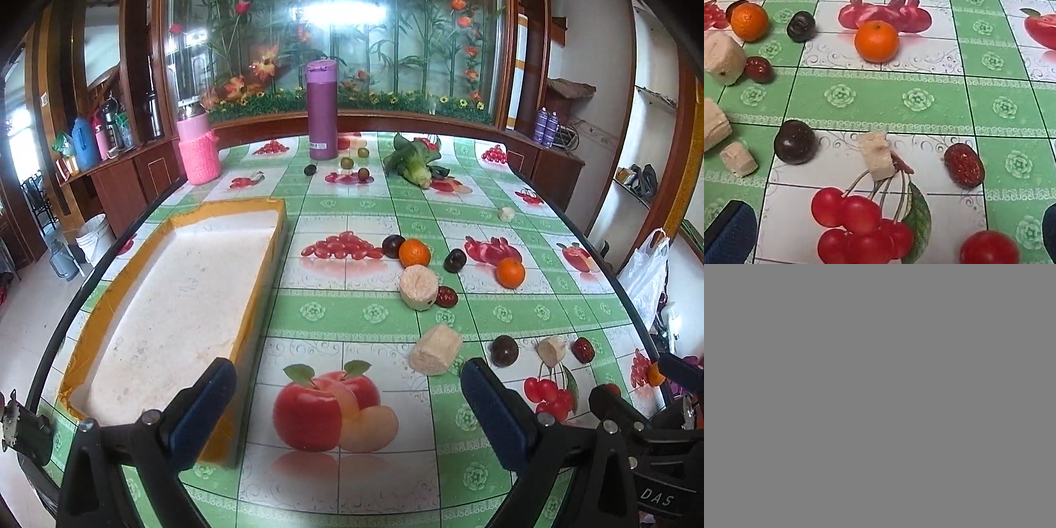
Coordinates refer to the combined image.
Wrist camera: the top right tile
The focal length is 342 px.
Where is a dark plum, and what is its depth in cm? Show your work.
Position in the image: (796, 141)
Edge pixels: (776, 133), (816, 153)
Size in the image = sqrt((816 - 776)**2 + (153 - 133)**2) = 45 px
Real size ~ 2.8 cm
Distance = focal length * real size / size in the image = 342 * 2.8 / 45 = 21.3 cm
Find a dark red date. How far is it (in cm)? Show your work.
Position in the image: (964, 165)
Edge pixels: (952, 144), (976, 187)
Size in the image = sqrt((976 - 952)**2 + (187 - 144)**2) = 49 px
Real size ~ 3.0 cm
Distance = focal length * real size / size in the image = 342 * 3.0 / 49 = 20.9 cm
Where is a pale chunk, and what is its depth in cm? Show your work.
Position in the image: (875, 156)
Edge pixels: (869, 133), (886, 178)
Size in the image = sqrt((886 - 869)**2 + (178 - 133)**2) = 48 px
Real size ~ 2.8 cm
Distance = focal length * real size / size in the image = 342 * 2.8 / 48 = 19.9 cm
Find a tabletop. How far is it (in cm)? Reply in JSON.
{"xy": [917, 79], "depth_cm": 26.5}
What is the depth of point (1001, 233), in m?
0.171
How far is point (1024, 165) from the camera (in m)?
0.217
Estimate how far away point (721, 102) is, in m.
0.237
